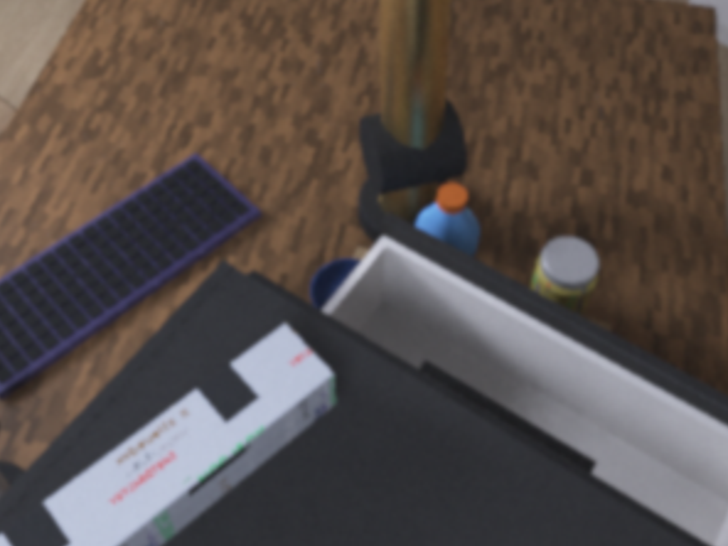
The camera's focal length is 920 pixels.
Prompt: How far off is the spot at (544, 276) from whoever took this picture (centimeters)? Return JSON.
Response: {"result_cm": 93.7}

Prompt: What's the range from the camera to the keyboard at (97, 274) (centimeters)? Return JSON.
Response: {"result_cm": 106.9}

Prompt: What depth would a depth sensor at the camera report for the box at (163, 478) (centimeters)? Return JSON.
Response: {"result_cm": 49.3}

